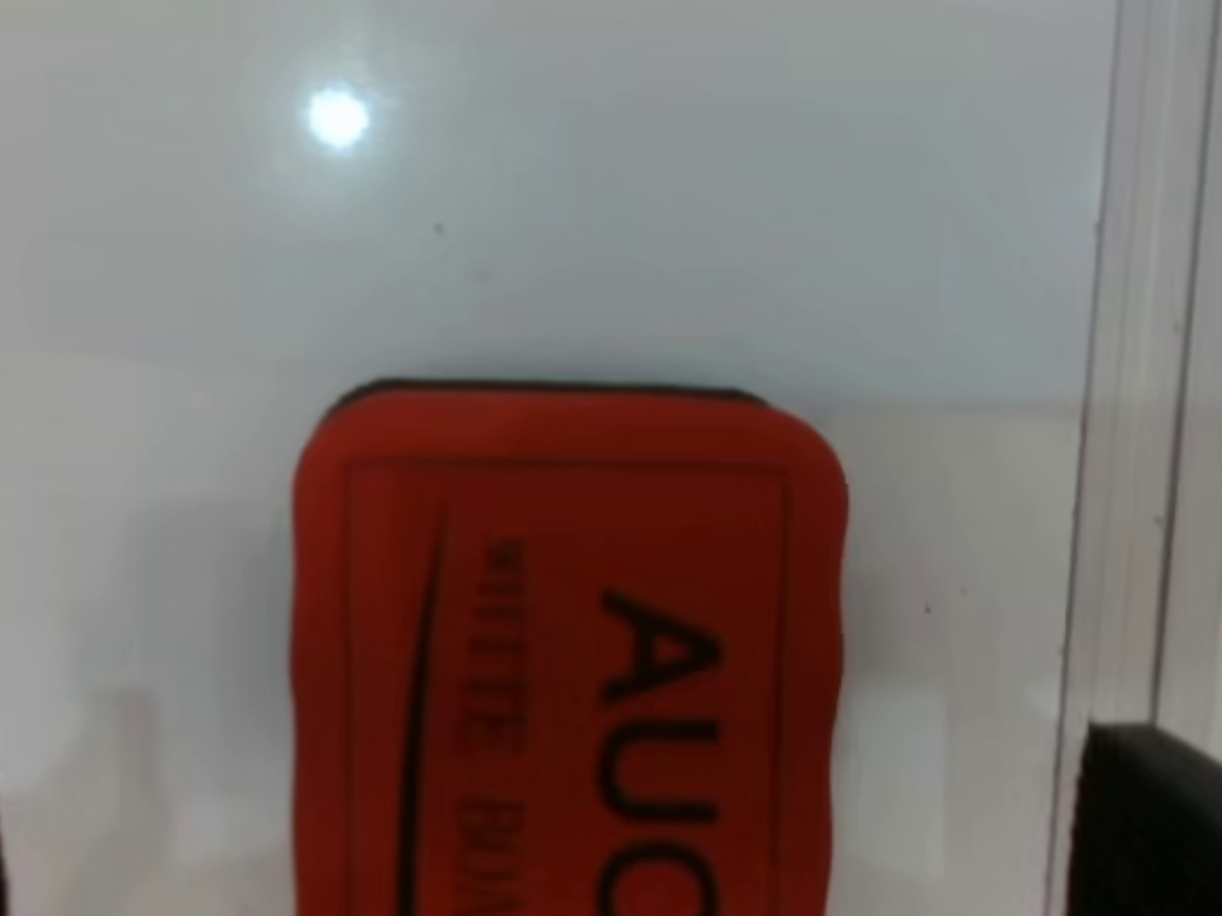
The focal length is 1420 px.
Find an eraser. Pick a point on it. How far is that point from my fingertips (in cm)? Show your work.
Where the fingertips would meet: pixel (525, 802), depth: about 12.0 cm
Eraser: pixel (566, 692), depth: about 15.7 cm
Ahead = object depth - fingertip depth = 15.7 - 12.0 = 3.7 cm
Right of the fingertips: about 0.5 cm
Down from the fingertips: about -0.3 cm
Straight-line distance = sqrt(ahead^2 + right^2 + down^2) = sqrt(3.7^2 + 0.5^2 + (-0.3)^2) = 3.7 cm
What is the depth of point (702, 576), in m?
0.156
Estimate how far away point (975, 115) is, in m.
0.170
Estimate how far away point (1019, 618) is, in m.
0.178
